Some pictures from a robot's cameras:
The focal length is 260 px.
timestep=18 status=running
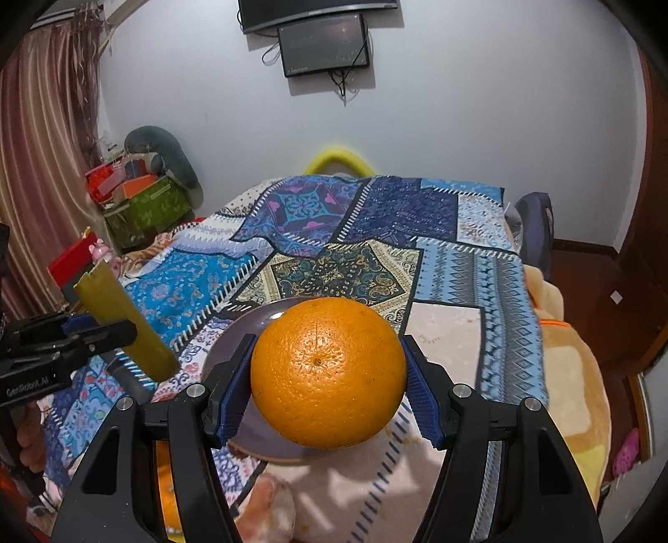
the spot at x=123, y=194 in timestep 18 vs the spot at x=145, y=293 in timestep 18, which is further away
the spot at x=123, y=194 in timestep 18
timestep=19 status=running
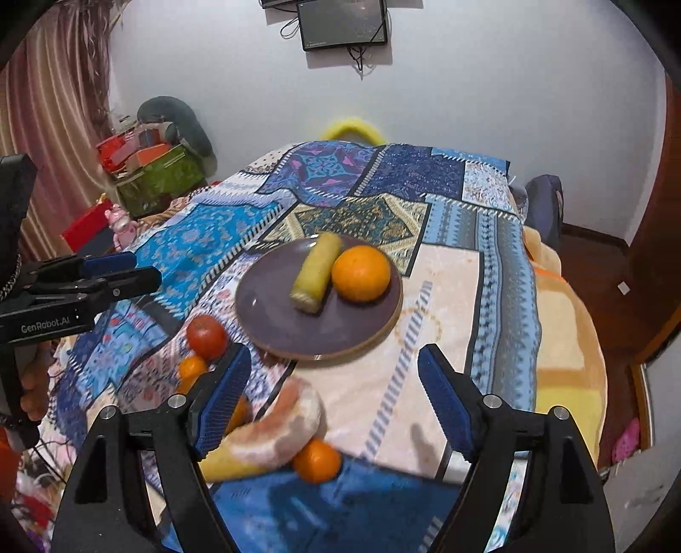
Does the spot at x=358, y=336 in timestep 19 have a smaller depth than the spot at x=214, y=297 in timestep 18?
yes
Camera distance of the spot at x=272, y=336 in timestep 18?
9.9 centimeters
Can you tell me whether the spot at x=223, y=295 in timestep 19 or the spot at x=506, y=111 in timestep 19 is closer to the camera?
the spot at x=223, y=295 in timestep 19
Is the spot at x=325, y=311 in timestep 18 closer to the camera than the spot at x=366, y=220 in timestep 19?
yes
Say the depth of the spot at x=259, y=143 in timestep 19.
134.0 centimeters
